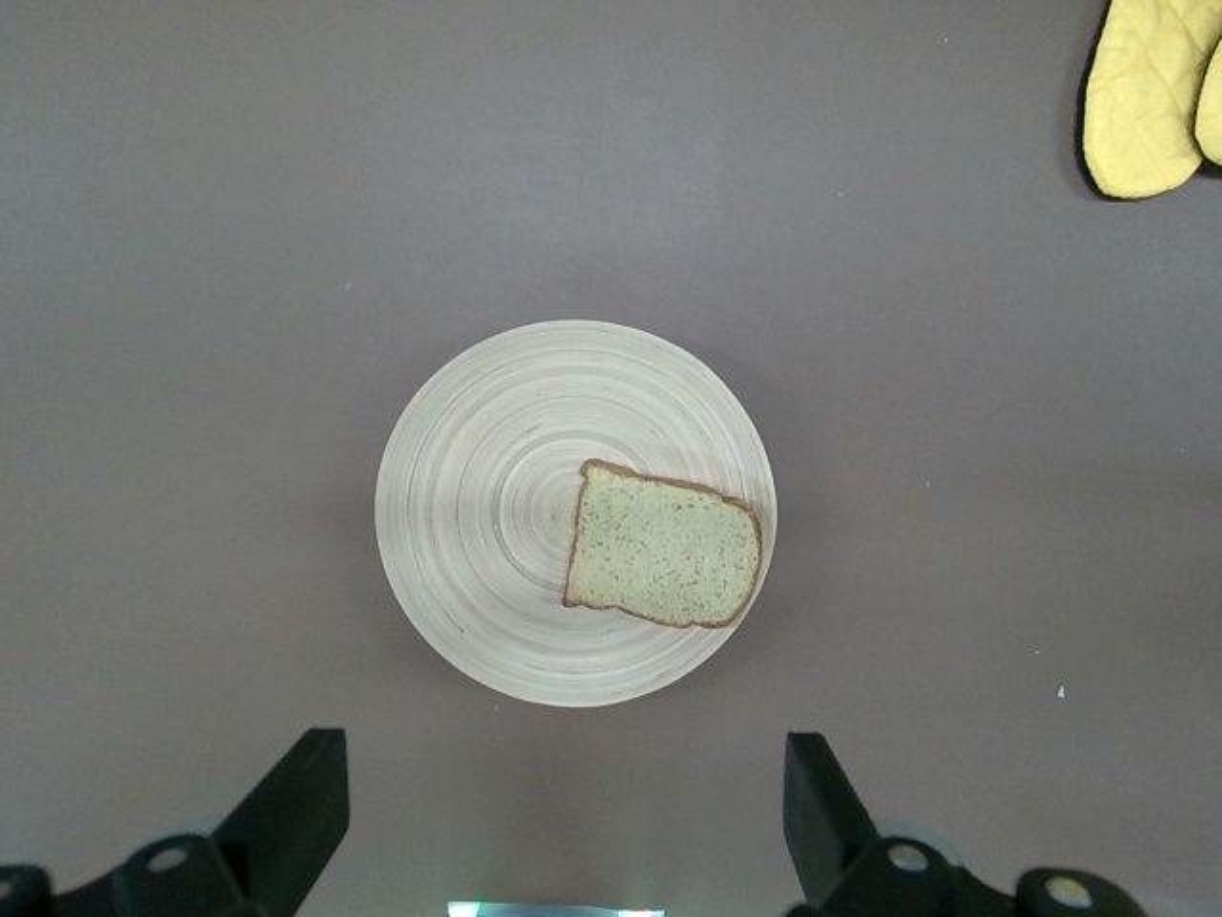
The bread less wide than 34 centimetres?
Yes.

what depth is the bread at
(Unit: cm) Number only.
54.9

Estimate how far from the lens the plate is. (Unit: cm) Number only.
57.1

